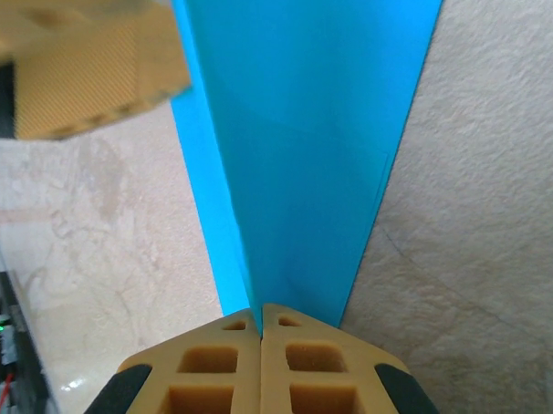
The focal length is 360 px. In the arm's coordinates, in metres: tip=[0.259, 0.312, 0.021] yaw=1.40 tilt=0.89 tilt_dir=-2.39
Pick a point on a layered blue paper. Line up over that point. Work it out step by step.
Layered blue paper: pixel (305, 65)
Going straight down, the gripper lands at: (291, 313)
Offset right in the image ≈ 0.018 m
Offset up in the image ≈ 0.062 m
Image right, in the arm's axes = (cos(yaw), sin(yaw)) = (cos(1.40), sin(1.40)) = (0.170, 0.985)
Image up, in the arm's axes = (-sin(yaw), cos(yaw)) = (-0.985, 0.170)
Move = offset right * image right + offset up * image up = 0.018 * (0.170, 0.985) + 0.062 * (-0.985, 0.170) = (-0.058, 0.028) m
New position = tip + move = (0.259, 0.312) + (-0.058, 0.028) = (0.201, 0.340) m
Length of the move = sqrt((-0.058)^2 + 0.028^2) = 0.064 m
Lined up already (within 0.02 m)? 0.064 >= 0.02, so no
